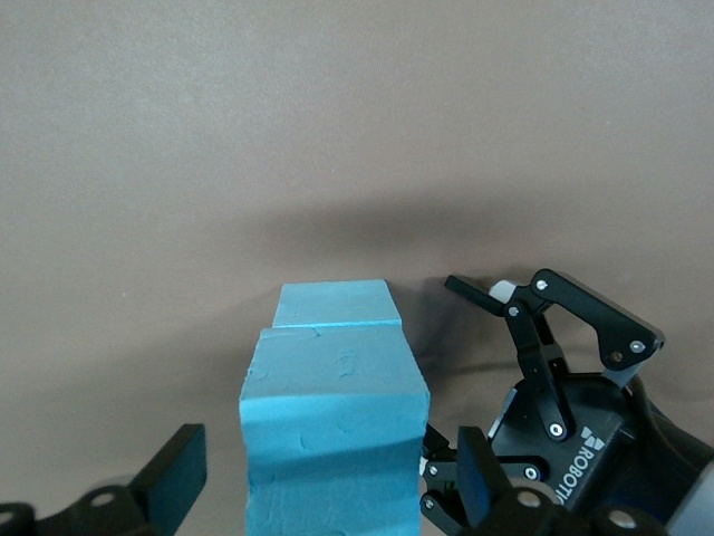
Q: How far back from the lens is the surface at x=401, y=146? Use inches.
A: Approx. 9.2 in.
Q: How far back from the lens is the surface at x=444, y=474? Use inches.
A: Approx. 8.4 in.
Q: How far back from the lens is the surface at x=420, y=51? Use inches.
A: Approx. 8.8 in.
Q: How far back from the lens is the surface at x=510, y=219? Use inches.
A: Approx. 10.0 in.
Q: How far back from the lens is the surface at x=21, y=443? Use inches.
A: Approx. 10.1 in.
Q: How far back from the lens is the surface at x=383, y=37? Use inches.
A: Approx. 8.6 in.
